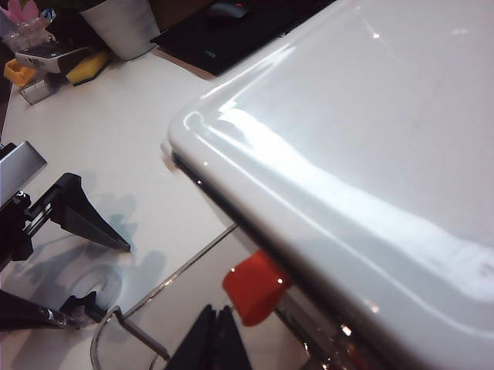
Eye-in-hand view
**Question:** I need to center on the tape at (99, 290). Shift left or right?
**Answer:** left

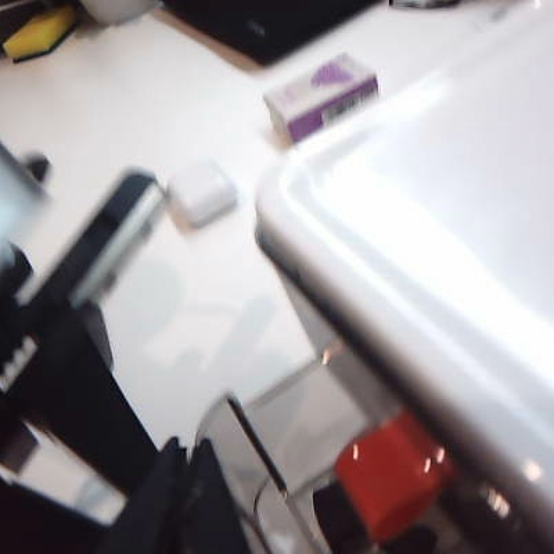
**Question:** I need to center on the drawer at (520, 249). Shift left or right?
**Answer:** right

